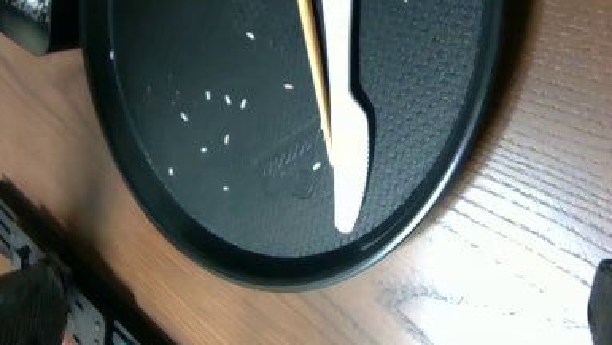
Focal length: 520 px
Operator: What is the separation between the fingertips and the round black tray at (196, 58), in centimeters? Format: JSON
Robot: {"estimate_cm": 30}
